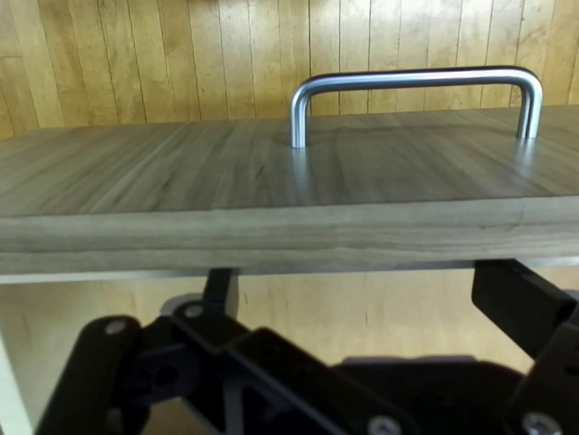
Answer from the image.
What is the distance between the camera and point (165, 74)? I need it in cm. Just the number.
87.7
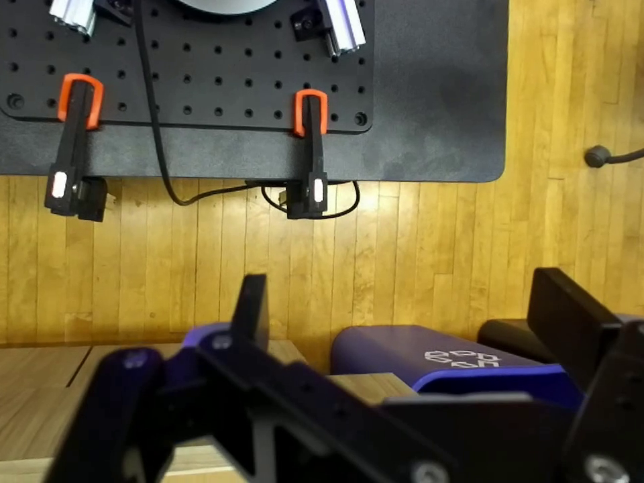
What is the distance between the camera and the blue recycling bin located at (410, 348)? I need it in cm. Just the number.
104.3
